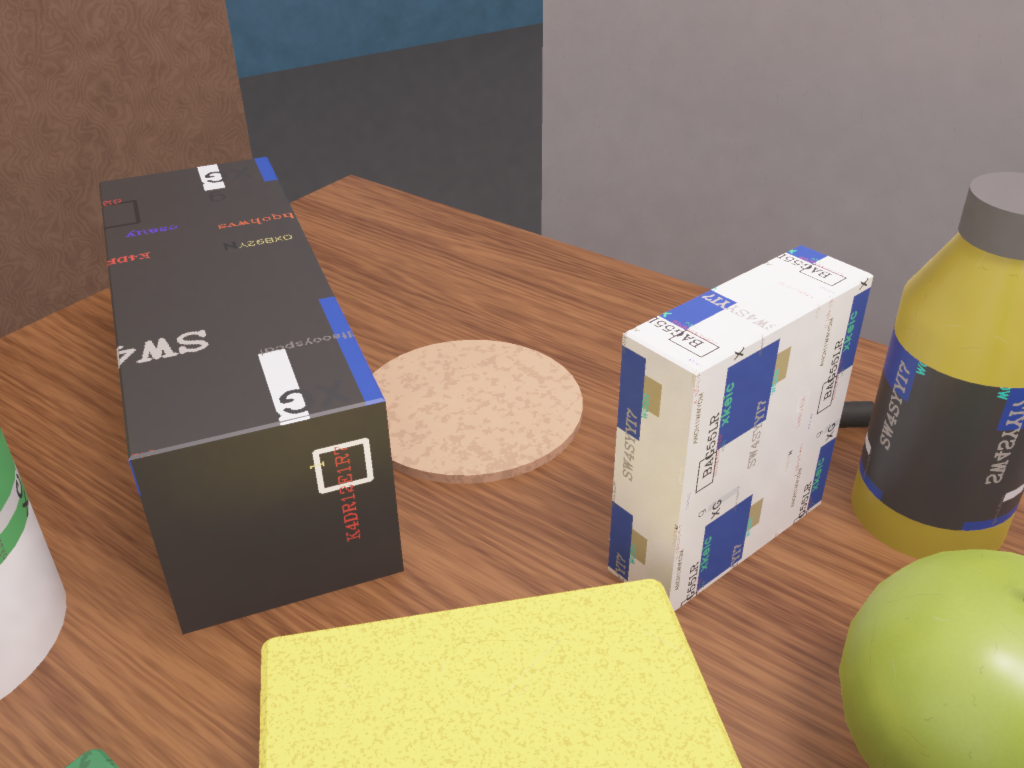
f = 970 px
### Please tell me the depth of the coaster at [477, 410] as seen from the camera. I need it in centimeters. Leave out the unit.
38.0

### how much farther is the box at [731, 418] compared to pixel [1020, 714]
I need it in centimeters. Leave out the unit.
6.4

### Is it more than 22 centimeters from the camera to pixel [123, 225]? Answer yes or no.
Yes.

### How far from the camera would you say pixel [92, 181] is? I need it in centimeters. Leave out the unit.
56.2

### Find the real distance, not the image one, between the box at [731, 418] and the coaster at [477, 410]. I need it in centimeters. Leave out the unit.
13.4

